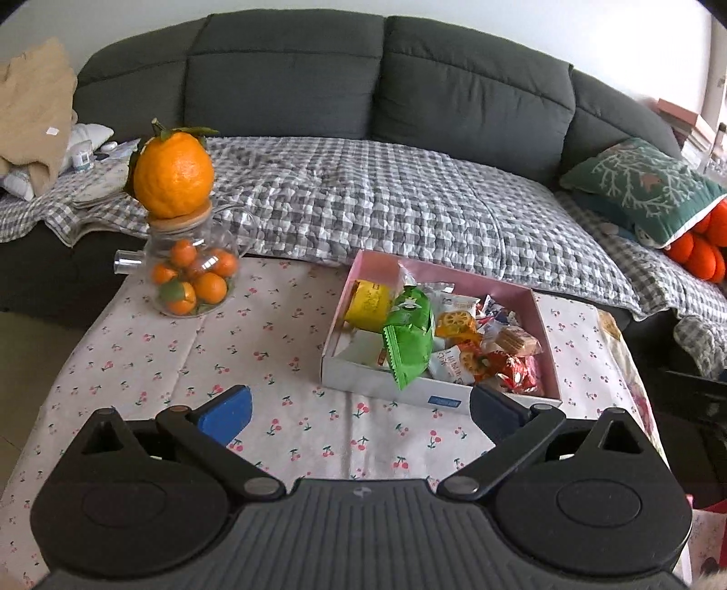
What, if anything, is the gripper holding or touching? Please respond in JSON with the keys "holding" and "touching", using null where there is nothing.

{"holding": null, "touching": null}

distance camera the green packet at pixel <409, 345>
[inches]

around 10.9 inches

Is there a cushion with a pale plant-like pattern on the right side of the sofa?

Yes, there is.

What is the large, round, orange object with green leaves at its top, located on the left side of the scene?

A citrus fruit

